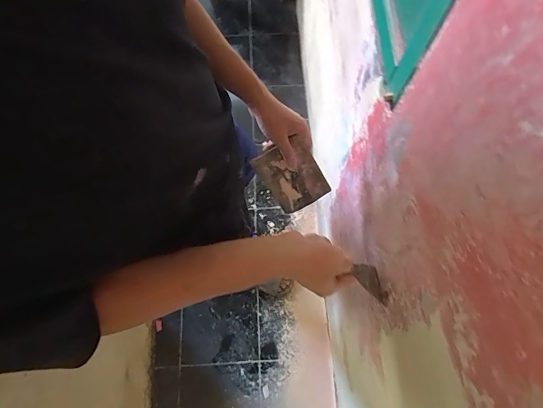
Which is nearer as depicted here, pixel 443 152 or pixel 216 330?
pixel 443 152

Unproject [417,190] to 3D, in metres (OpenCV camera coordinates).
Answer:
(0.185, -0.017, 0.423)

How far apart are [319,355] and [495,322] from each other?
3.751 ft

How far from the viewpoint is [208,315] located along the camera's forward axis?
1389 mm

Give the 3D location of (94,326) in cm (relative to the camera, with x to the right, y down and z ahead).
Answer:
(-16.6, 11.5, 33.2)

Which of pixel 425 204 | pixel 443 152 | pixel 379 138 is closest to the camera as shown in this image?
pixel 443 152

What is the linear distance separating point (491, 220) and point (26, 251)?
401 mm

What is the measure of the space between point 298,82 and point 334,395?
1428 millimetres

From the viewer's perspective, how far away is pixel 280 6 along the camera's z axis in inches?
71.52

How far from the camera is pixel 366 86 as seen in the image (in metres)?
0.61

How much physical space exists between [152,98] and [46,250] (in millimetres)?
209

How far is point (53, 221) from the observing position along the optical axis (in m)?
0.34

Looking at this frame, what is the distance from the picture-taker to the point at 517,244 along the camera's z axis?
0.820 feet

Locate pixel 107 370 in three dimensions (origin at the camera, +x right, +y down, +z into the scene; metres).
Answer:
(-0.497, 0.509, 1.078)

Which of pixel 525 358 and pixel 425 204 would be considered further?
pixel 425 204

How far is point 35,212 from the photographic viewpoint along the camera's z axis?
1.085ft

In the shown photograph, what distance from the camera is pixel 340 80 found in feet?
2.71

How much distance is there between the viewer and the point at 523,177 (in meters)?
0.24

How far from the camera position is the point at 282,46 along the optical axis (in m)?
1.81

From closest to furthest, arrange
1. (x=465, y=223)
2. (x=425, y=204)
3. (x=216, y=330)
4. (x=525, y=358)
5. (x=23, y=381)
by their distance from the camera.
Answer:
1. (x=525, y=358)
2. (x=465, y=223)
3. (x=425, y=204)
4. (x=23, y=381)
5. (x=216, y=330)

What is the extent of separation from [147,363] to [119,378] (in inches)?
6.28

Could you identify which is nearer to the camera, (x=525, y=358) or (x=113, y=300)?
(x=525, y=358)

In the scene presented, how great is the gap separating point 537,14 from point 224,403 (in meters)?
1.44
